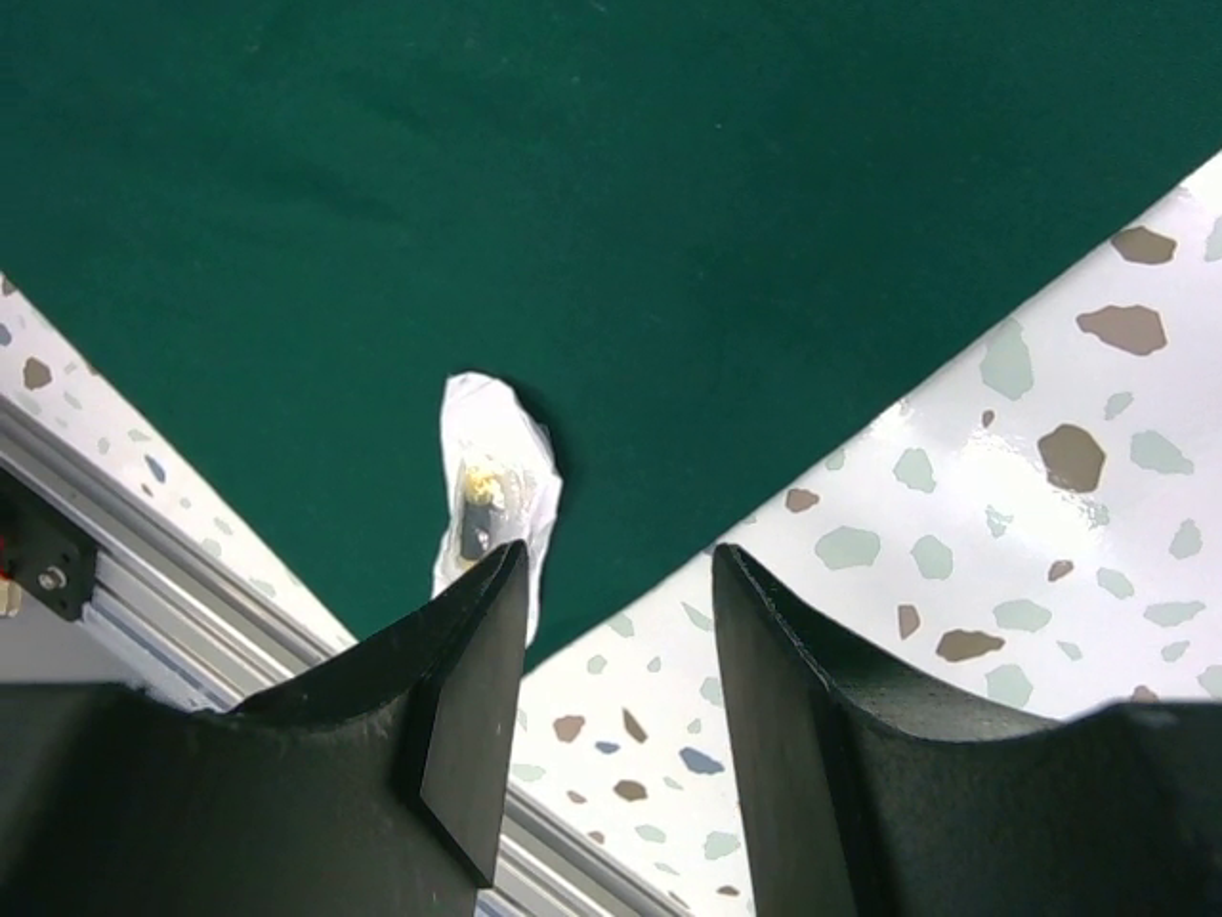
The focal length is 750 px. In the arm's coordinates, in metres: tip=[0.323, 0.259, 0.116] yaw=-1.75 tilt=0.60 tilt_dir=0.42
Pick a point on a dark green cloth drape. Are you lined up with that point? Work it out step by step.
Dark green cloth drape: pixel (715, 224)
Going straight down, the gripper lands at: (740, 412)
Offset right in the image ~ -0.010 m
Offset up in the image ~ 0.057 m
Image right, in the arm's axes = (cos(yaw), sin(yaw)) = (cos(-1.75), sin(-1.75)) = (-0.178, -0.984)
Image up, in the arm's axes = (-sin(yaw), cos(yaw)) = (0.984, -0.178)
Move = offset right * image right + offset up * image up = -0.010 * (-0.178, -0.984) + 0.057 * (0.984, -0.178) = (0.058, 0.000) m
New position = tip + move = (0.323, 0.259) + (0.058, 0.000) = (0.381, 0.259) m
Distance to move = sqrt(0.058**2 + 0.000**2) = 0.058 m
Lined up (within 0.02 m)? 0.058 >= 0.02, so no
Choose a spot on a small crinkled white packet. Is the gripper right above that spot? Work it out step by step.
Small crinkled white packet: pixel (503, 478)
Going straight down, the gripper lands at: (740, 412)
Offset right in the image ~ -0.086 m
Offset up in the image ~ -0.035 m
Image right, in the arm's axes = (cos(yaw), sin(yaw)) = (cos(-1.75), sin(-1.75)) = (-0.178, -0.984)
Image up, in the arm's axes = (-sin(yaw), cos(yaw)) = (0.984, -0.178)
Move = offset right * image right + offset up * image up = -0.086 * (-0.178, -0.984) + (-0.035) * (0.984, -0.178) = (-0.019, 0.091) m
New position = tip + move = (0.323, 0.259) + (-0.019, 0.091) = (0.304, 0.350) m
Distance to move = sqrt((-0.019)**2 + 0.091**2) = 0.093 m
Lined up (within 0.02 m)? 0.093 >= 0.02, so no
